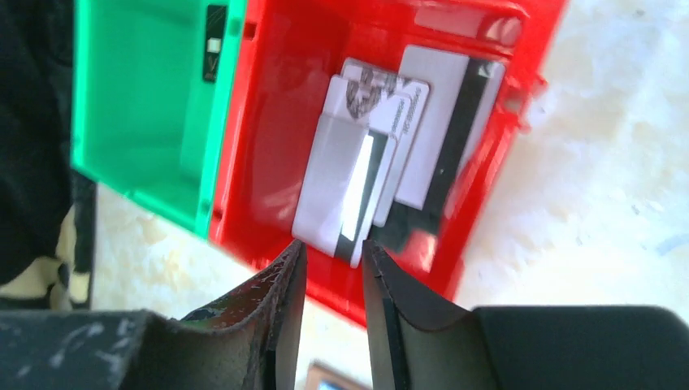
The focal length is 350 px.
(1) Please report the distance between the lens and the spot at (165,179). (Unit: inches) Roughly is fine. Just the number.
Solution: 11
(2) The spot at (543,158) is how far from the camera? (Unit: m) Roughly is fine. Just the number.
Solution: 0.18
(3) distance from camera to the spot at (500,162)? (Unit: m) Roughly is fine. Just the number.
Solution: 0.12
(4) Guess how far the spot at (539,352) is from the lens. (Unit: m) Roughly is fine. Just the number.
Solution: 0.03
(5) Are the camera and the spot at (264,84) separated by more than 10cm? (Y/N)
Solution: Y
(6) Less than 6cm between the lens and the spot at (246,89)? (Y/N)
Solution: N
